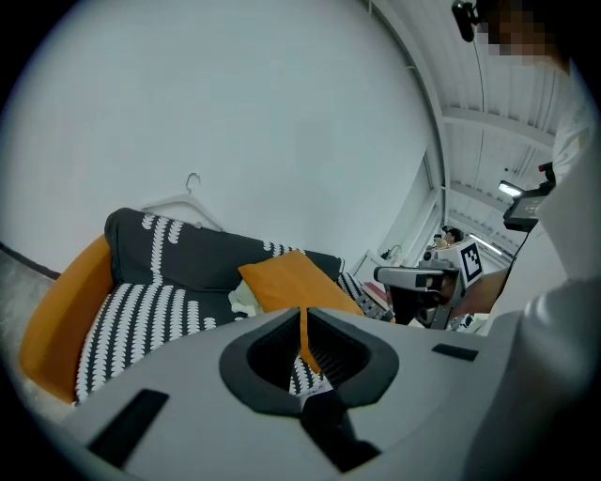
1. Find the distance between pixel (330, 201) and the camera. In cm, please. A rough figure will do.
93 cm
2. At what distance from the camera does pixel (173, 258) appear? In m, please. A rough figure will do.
0.49 m
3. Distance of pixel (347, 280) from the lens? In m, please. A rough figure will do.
1.17 m
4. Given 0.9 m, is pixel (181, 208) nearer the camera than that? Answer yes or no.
yes
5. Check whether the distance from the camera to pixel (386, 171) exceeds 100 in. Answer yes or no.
no
